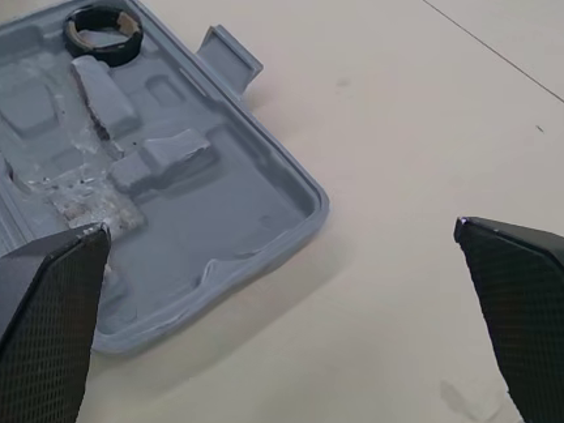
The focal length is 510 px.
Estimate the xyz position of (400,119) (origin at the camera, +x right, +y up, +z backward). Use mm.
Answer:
(66, 52, -296)

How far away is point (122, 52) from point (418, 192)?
175 millimetres

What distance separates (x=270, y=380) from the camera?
0.202 m

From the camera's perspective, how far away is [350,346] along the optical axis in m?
0.216

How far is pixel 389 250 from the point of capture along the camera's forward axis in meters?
0.244

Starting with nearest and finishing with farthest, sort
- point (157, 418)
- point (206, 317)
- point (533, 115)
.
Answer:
point (157, 418)
point (206, 317)
point (533, 115)

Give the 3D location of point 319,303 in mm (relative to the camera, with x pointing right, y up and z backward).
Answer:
(15, -39, -223)

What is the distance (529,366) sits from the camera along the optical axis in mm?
85

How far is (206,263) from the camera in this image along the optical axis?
219 mm

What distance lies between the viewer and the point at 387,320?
0.224m

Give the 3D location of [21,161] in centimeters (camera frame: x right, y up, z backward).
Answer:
(-12.5, 2.4, -23.6)

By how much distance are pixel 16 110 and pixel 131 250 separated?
10.6 cm

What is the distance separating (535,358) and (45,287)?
7.4 centimetres

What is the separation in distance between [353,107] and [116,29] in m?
0.147

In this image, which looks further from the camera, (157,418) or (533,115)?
(533,115)

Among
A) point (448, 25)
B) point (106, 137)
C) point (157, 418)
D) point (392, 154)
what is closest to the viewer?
point (157, 418)

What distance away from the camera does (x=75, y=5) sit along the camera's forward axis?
0.936 feet

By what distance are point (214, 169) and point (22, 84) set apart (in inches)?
4.66

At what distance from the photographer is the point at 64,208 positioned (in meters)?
0.225

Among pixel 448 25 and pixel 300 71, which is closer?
pixel 300 71

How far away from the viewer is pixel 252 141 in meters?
0.252

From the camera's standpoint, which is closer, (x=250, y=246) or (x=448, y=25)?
(x=250, y=246)

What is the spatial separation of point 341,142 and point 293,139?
0.086 feet
